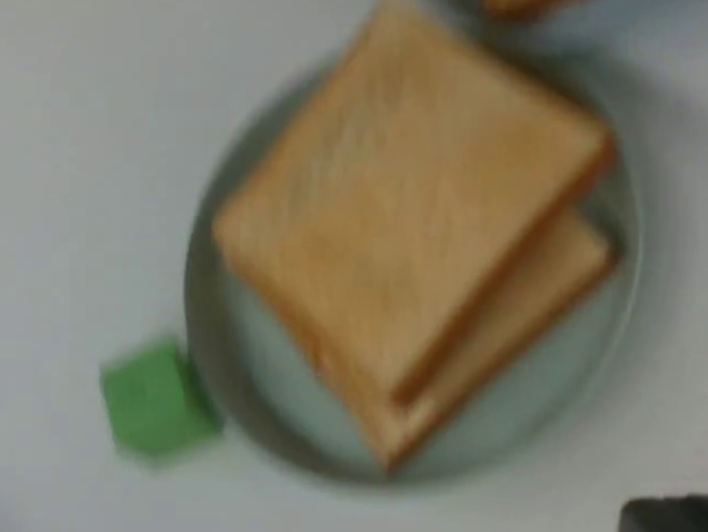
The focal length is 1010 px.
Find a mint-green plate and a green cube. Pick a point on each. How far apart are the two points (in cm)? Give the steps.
Mint-green plate: at (267, 390), depth ≈ 42.7 cm
Green cube: at (162, 417), depth ≈ 40.3 cm
Difference in the image plane ≈ 4.3 cm
Depth difference = 42.7 − 40.3 = 2.4 cm
Total distance = √(difference in the image plane² + depth difference²) = √(4.3² + 2.4²) = 4.9 cm
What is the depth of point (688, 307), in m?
0.38
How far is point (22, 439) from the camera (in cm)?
47.1
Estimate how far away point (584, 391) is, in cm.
36.7
